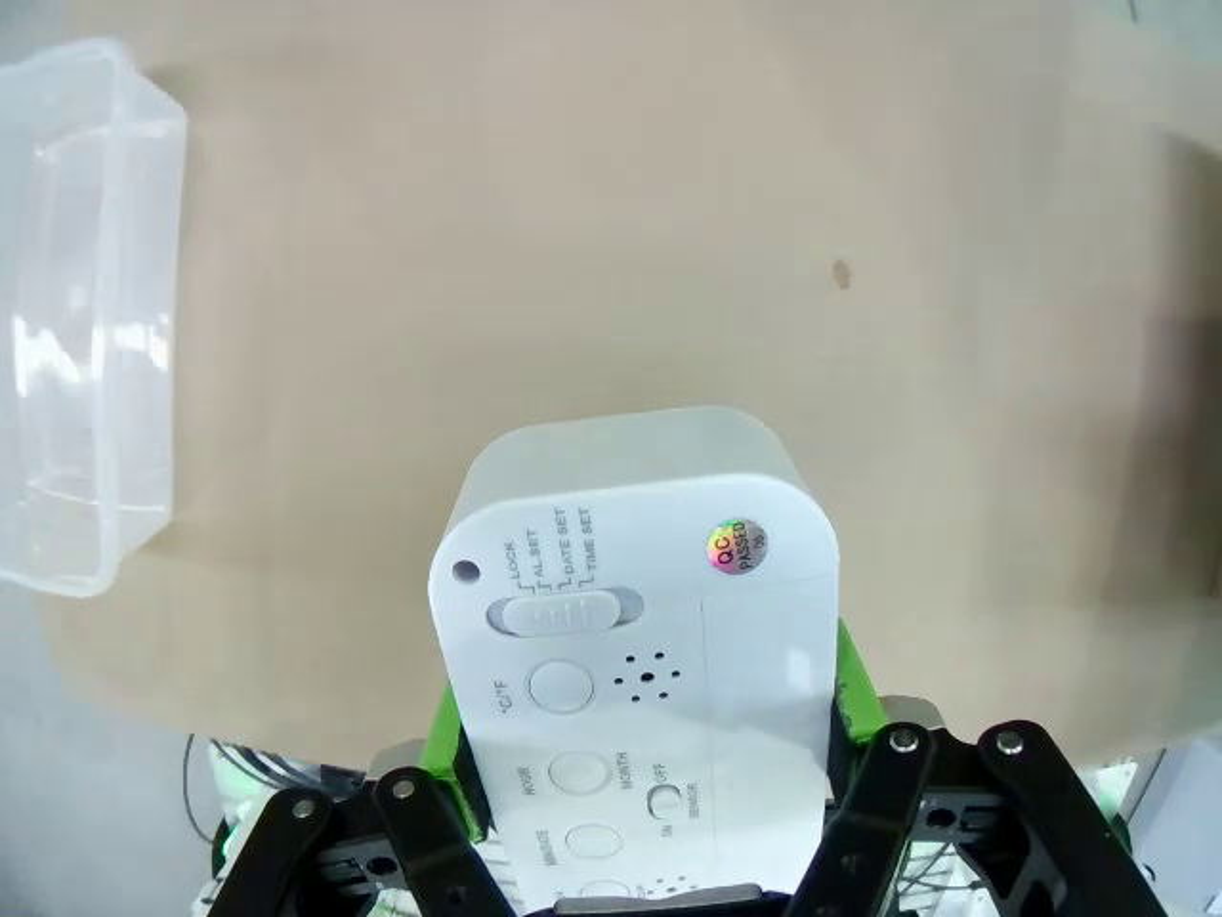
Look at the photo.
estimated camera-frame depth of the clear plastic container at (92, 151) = 36.3 cm
